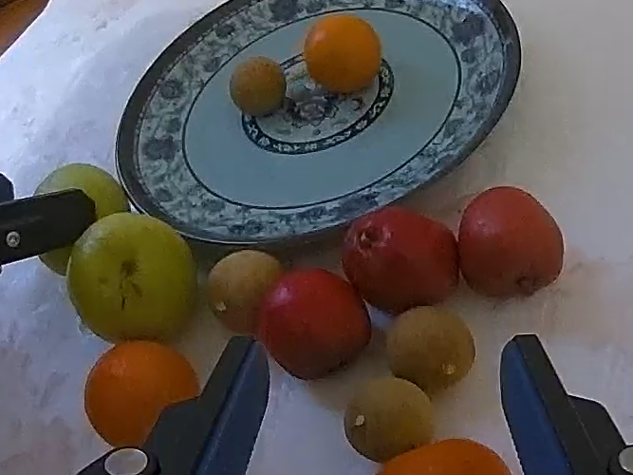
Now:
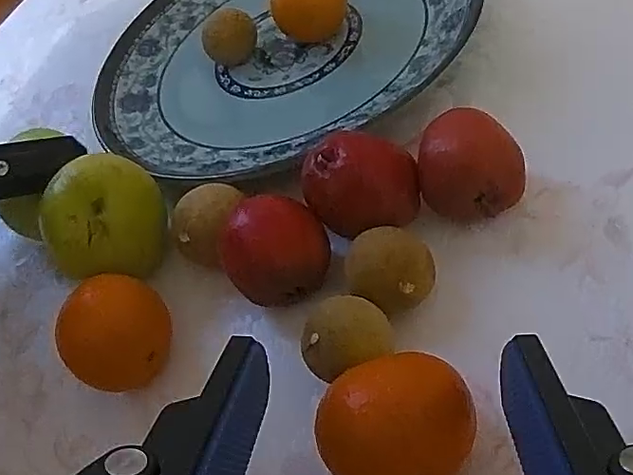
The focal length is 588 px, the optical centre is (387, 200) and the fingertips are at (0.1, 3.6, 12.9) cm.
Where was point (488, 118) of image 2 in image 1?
[529, 198]
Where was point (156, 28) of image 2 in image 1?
[179, 69]
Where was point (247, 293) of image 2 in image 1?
[286, 365]
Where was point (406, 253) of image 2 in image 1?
[448, 337]
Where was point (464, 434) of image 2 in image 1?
out of view
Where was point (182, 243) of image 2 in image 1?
[218, 310]
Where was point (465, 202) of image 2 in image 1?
[505, 283]
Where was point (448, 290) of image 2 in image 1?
[486, 368]
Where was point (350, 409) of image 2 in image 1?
out of view
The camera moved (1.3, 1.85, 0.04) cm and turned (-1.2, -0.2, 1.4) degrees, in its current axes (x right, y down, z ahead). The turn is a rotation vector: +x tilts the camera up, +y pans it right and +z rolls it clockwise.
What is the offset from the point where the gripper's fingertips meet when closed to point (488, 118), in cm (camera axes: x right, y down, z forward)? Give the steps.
Same point in image 1: (529, 198)
Lens distortion: small
With the camera's turn undone = (529, 198) rotated by (1.2, 0.2, -1.4) degrees = (531, 182)
Shift in y = 182 - 118 = 64 px
Pixels from centre = 182 - 200 = -18 px
Depth = (focal length * move down - pixels from centre * move ahead) / shift = (588 * 1.85 - (-18) * 0.04) / 64 = (1087.8 - (-0.72)) / 64 = 1088.52 / 64 = 17.0 cm
Right of the camera = (x - centre x) * depth / focal length = (488 - 387) * 17.0 / 588 = 2.9 cm
Down from the camera = (y - centre y) * depth / focal length = (118 - 200) * 17.0 / 588 = -2.4 cm
From the fingertips = (right, down, depth) - fingertips = (2.9, -2.4, 17.0) - (0.1, 3.6, 12.9) = (2.8, -6.0, 4.1) cm
Between the fingers? no
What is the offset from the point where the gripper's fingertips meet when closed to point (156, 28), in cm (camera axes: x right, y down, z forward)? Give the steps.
Same point in image 1: (179, 69)
Lens distortion: too large to triangulate
Depth ≈ 27.2 cm
Right of the camera ≈ -11.7 cm
Down from the camera ≈ -8.7 cm
From the fingertips = (right, down, depth) - fingertips = (-11.7, -8.7, 27.2) - (0.1, 3.6, 12.9) = (-11.8, -12.3, 14.3) cm
Between the fingers? no
